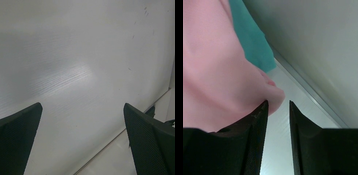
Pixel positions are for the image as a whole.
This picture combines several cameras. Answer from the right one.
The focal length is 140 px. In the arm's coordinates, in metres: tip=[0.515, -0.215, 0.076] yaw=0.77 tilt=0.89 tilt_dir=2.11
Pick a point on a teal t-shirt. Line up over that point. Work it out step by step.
Teal t-shirt: pixel (252, 40)
Spot straight below the gripper: (276, 103)
Gap right in the image ≈ -0.026 m
Gap up in the image ≈ 0.071 m
Image right, in the arm's axes = (cos(yaw), sin(yaw)) = (cos(0.77), sin(0.77)) = (0.718, 0.696)
Image up, in the arm's axes = (-sin(yaw), cos(yaw)) = (-0.696, 0.718)
Move = gap right · image right + gap up · image up = -0.026 · (0.718, 0.696) + 0.071 · (-0.696, 0.718) = (-0.068, 0.033) m
Goal = tip + move = (0.515, -0.215) + (-0.068, 0.033) = (0.447, -0.182) m
Distance to move = √((-0.068)² + 0.033²) = 0.076 m
Already lined up (within 0.02 m)? 0.076 ≥ 0.02, so no
